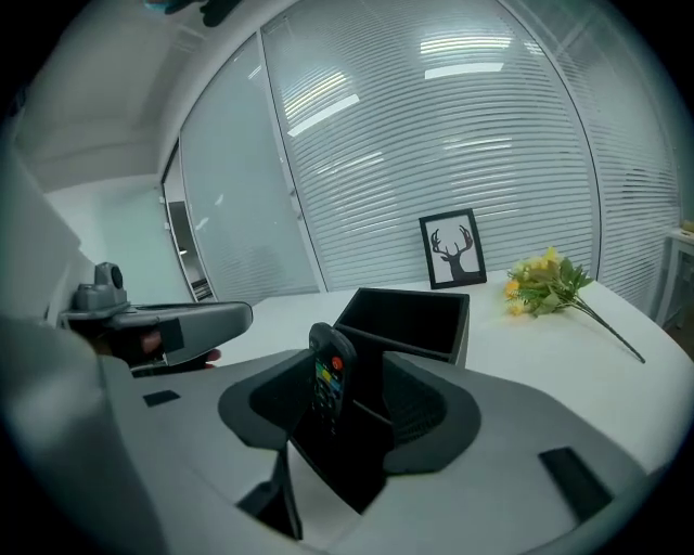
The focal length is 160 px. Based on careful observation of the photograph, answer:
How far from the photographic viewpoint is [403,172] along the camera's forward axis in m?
0.425

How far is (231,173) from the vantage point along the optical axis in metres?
0.684

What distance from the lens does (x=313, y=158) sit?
0.511m

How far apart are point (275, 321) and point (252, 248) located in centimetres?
45.7

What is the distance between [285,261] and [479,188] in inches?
30.03

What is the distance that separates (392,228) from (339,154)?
303mm

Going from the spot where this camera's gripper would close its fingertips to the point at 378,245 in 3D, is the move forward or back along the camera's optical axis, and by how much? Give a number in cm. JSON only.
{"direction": "forward", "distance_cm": 42.2}

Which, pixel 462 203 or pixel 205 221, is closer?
pixel 462 203

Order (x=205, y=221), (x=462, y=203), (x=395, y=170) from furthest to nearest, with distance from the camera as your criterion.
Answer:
(x=205, y=221)
(x=395, y=170)
(x=462, y=203)

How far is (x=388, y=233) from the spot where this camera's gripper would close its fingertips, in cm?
45.8

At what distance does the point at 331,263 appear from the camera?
623mm

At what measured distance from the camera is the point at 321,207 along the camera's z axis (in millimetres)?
562

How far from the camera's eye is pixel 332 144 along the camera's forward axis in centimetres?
47.1

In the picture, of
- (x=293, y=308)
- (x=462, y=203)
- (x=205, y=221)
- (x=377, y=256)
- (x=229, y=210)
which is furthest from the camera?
(x=205, y=221)

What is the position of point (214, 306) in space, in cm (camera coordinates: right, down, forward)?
(-9.3, 2.3, 9.6)

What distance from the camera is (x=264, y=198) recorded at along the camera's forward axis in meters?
0.648

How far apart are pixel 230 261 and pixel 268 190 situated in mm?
567

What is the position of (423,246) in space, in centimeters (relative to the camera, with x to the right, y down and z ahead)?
(23.6, -8.5, 47.3)

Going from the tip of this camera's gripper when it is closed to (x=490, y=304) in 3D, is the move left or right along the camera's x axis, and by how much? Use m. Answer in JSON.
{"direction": "right", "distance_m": 0.317}

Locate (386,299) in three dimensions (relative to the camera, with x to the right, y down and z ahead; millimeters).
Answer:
(47, 30, 188)

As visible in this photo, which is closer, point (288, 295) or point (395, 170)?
point (395, 170)

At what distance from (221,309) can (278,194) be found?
0.652m

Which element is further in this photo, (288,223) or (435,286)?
(288,223)

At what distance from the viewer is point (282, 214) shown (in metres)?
0.633

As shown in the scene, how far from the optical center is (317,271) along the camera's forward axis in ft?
2.113

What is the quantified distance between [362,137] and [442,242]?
1.333 ft

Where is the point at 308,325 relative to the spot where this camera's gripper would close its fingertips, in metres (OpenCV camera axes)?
(-0.102, 0.094, 0.343)
